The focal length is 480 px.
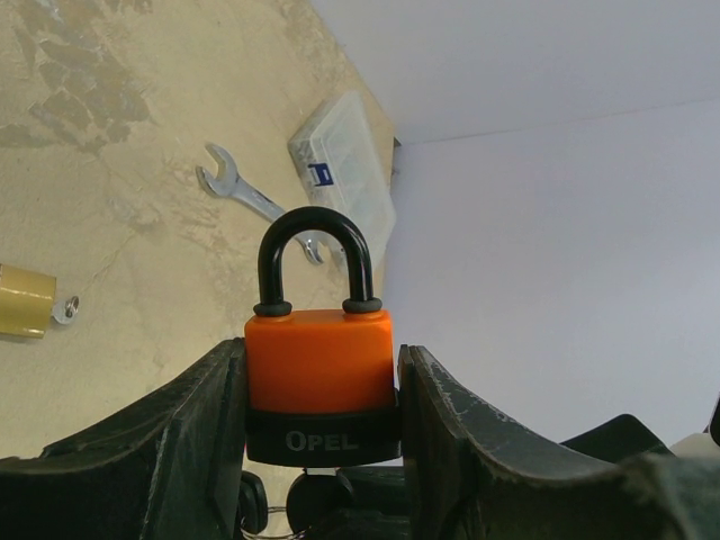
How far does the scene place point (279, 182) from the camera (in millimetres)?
522

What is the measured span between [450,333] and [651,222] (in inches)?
13.09

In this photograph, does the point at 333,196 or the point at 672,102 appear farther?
the point at 672,102

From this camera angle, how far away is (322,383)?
0.125 meters

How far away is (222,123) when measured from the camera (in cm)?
43.7

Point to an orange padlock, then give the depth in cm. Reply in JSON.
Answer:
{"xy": [320, 376], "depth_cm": 12.5}

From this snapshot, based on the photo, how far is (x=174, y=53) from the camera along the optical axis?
1.273ft

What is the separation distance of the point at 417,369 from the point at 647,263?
0.691 metres

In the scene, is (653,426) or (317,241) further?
(653,426)

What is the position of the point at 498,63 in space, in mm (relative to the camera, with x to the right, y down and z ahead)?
(193, -288, 676)

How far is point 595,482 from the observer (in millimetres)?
38

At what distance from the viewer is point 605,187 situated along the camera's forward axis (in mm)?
737

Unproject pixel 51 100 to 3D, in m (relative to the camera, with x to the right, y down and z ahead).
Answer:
(-0.191, -0.105, 0.294)

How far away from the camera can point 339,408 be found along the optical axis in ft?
0.410

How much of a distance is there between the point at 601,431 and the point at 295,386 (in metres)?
0.128

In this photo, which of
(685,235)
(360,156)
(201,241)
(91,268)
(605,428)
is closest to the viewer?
(605,428)

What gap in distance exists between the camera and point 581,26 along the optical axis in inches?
23.65

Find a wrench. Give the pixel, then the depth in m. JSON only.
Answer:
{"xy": [244, 190], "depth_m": 0.459}

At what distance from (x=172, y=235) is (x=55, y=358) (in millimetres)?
127
